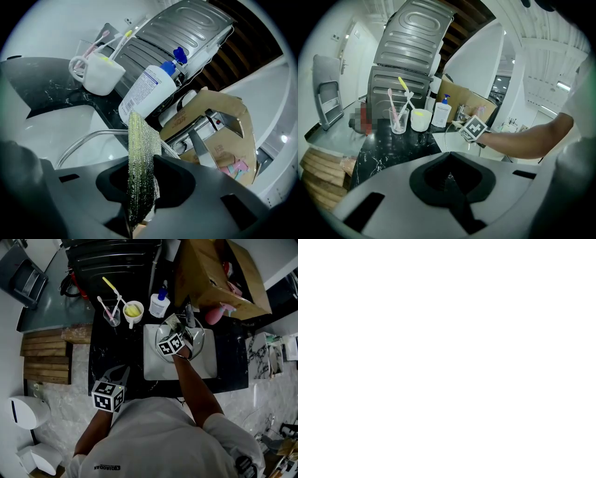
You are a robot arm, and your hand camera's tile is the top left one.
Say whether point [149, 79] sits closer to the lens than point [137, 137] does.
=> no
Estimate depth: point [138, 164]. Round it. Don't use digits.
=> seven centimetres
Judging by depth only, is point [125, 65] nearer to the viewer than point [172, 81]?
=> no
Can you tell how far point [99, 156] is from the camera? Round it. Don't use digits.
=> eleven centimetres
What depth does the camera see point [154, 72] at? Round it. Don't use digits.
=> twelve centimetres
